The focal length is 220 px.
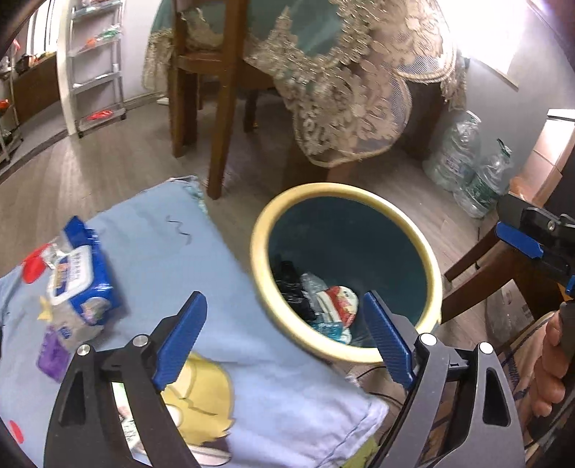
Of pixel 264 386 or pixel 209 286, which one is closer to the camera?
pixel 264 386

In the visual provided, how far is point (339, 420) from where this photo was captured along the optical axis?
0.154 metres

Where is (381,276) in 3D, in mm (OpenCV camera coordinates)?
(171, 76, 379)

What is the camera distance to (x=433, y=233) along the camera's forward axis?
0.761 metres

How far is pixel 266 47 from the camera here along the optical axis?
12.05 inches

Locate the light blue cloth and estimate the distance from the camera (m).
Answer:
[222, 326], 0.199 m

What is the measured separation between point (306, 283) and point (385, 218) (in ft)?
0.694

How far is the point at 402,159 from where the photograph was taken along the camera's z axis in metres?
1.142

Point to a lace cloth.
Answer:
(342, 89)

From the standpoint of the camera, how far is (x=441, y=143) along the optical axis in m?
0.973

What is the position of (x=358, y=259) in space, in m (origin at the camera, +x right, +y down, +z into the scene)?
(0.135, 0.048, 0.412)

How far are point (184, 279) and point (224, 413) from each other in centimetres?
14.7

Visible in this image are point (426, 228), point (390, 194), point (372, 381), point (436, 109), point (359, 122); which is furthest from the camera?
point (436, 109)

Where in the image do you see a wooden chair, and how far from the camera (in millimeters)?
(222, 101), 444 millimeters

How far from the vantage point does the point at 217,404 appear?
153 millimetres

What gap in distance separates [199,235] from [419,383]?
0.871 feet

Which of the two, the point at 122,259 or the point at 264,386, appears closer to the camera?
the point at 264,386

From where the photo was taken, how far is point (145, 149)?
778 millimetres

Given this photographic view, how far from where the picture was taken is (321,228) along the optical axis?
0.377 meters

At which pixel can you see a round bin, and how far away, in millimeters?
(265, 231), 254 millimeters

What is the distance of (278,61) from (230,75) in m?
0.145
